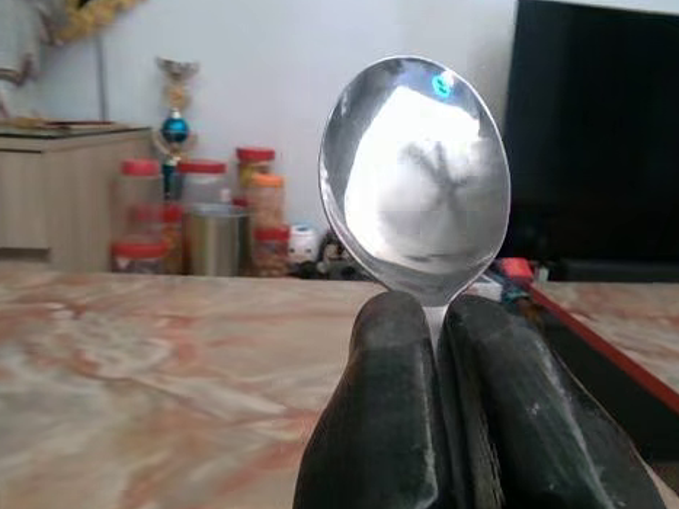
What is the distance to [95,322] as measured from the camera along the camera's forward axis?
2.043 ft

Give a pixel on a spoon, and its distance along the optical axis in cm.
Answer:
(415, 178), 12.1 cm

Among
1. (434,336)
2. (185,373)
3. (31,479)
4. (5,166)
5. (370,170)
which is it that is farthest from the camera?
(5,166)

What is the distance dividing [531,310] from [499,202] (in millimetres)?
986

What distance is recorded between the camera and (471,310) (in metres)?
0.086

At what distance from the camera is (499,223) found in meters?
0.122

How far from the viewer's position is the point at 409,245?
11.6 centimetres

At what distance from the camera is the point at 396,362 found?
2.80 inches

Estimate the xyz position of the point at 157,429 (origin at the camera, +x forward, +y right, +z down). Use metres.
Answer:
(0.423, -0.130, 0.126)

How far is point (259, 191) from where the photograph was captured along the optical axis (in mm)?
1268

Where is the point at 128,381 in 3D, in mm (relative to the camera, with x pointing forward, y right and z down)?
(493, -174, 106)

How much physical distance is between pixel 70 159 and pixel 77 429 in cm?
63.1

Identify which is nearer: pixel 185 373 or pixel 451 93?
pixel 451 93

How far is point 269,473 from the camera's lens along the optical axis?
37.7 centimetres

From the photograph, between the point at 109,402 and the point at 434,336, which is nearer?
the point at 434,336

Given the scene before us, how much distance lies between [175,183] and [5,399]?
88.6 cm

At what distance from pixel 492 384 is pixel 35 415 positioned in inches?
17.74

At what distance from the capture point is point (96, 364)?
0.525 metres
